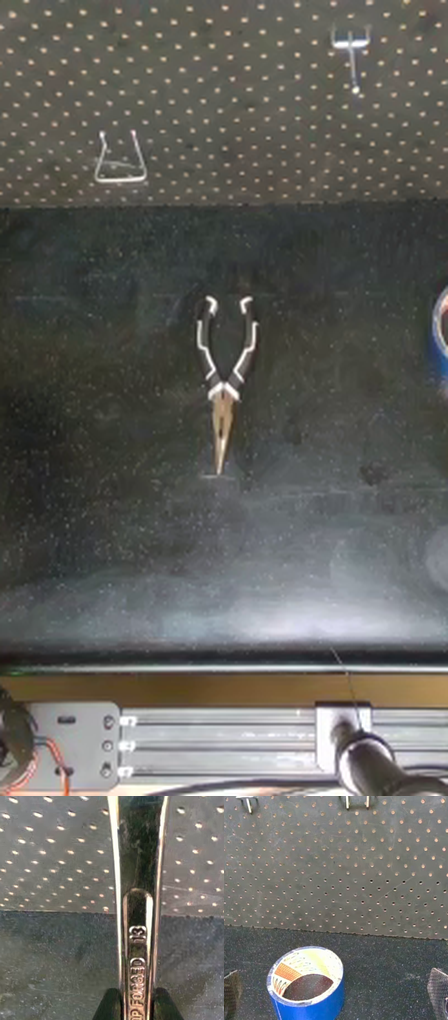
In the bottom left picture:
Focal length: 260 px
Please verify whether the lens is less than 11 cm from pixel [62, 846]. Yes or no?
No
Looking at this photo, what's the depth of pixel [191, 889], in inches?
About 9.9 in
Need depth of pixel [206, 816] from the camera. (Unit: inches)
About 7.0 in
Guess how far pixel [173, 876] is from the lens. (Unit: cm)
About 23.7 cm
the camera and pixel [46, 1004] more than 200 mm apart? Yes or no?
Yes
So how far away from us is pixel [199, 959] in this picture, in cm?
About 26.9 cm
